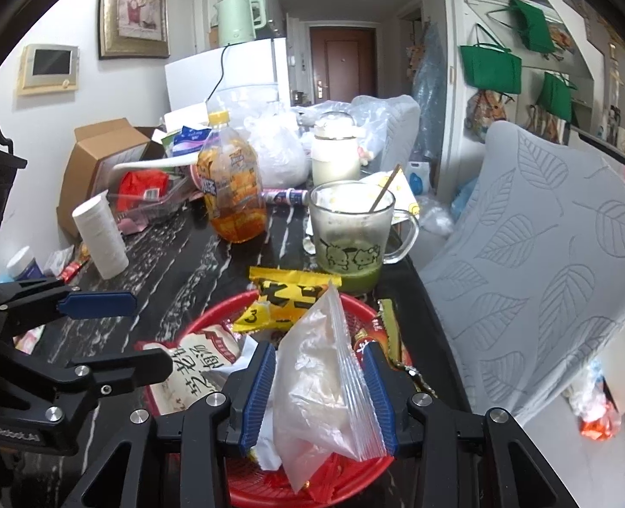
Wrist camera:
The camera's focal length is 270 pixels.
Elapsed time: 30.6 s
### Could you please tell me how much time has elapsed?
The elapsed time is 30.6 s.

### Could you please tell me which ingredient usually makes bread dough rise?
Yeast.

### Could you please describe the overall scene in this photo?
A black gripper with blue pads is positioned over a basket of packets and wrappers on a cluttered dark table. Around it are a mug, a bottle, a cardboard box and plastic bags, with a covered chair to the right. Bags hang on the right side of the room, and a brown door is visible at the back.

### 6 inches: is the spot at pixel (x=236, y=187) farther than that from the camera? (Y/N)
Y

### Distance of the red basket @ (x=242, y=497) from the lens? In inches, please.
Around 3.7 inches.

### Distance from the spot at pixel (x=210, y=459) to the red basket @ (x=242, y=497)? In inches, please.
My estimate is 3.6 inches.

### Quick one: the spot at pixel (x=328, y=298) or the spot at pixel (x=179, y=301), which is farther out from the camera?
The spot at pixel (x=179, y=301), by depth.

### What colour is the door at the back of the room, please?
Reddish brown.

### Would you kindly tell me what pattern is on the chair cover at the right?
The chair cover has a pattern of outlined leaves.

